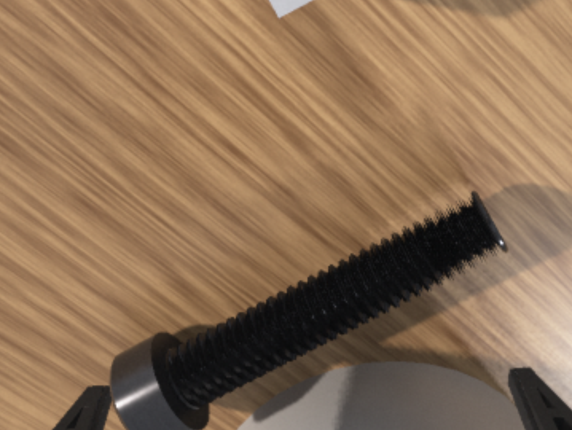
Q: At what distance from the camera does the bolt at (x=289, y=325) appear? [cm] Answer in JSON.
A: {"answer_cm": 18.2}
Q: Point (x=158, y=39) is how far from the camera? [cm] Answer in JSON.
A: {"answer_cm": 16.7}
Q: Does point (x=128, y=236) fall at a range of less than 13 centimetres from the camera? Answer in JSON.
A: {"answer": false}
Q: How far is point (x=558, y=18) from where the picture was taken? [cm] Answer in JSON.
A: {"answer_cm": 16.9}
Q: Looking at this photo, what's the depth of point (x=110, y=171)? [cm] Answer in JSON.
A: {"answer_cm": 18.1}
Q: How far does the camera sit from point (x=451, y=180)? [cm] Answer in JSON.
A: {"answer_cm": 18.7}
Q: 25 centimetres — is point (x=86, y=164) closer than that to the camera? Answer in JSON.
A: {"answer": true}
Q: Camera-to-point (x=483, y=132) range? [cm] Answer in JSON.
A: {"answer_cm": 18.1}
